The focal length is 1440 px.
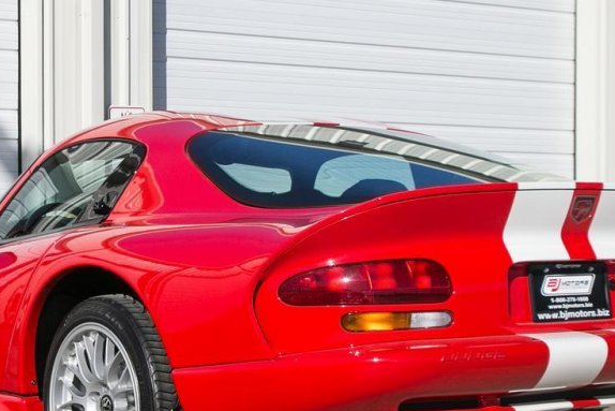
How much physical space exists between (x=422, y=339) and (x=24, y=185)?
86.6 inches

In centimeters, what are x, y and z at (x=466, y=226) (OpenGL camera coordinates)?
(45, -6, -408)

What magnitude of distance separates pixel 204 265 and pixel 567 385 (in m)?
1.10

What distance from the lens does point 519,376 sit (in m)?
4.02

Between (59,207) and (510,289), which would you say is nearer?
(510,289)

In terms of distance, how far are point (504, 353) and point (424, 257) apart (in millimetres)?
339

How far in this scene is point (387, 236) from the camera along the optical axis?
3982 mm

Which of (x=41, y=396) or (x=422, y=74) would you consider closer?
(x=41, y=396)

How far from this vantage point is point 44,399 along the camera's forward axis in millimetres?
4712

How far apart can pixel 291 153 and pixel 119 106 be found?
6.90 m

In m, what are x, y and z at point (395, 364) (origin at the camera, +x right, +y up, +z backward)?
(0.23, -0.42, -3.84)

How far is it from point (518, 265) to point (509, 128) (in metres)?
10.3

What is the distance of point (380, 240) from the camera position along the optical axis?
398 centimetres

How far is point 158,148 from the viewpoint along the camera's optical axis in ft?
15.8

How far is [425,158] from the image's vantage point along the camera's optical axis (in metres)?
4.91

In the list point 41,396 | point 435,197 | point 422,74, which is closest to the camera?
point 435,197

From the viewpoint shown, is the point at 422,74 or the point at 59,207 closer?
the point at 59,207

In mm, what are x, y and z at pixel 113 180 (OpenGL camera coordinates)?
(-670, 85, -4947)

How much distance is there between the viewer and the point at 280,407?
398 centimetres

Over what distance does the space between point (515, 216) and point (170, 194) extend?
3.73 feet

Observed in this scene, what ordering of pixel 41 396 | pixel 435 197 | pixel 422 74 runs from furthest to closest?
pixel 422 74 > pixel 41 396 > pixel 435 197

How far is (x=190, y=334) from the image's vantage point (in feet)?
13.6

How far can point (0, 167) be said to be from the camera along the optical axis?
11374mm
